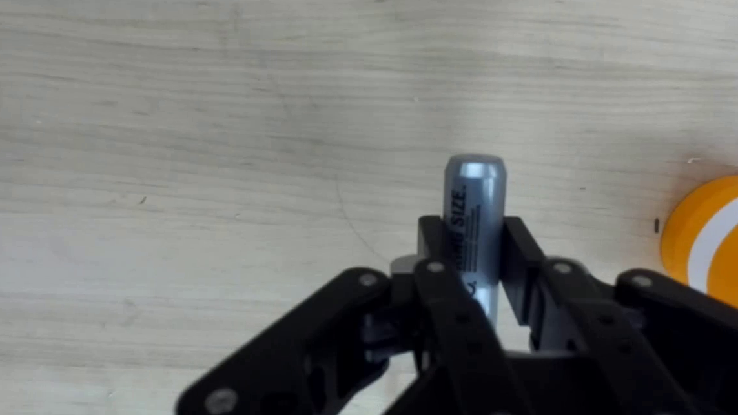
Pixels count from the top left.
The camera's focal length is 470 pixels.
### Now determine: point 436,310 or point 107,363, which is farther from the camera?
Point 107,363 is further.

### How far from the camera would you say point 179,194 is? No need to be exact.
22cm or so.

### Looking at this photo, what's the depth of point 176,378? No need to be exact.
Estimated at 26cm.

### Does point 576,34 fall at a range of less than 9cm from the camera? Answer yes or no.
No.

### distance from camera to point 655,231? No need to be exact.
Depth: 24cm.

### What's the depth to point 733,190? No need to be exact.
21cm.

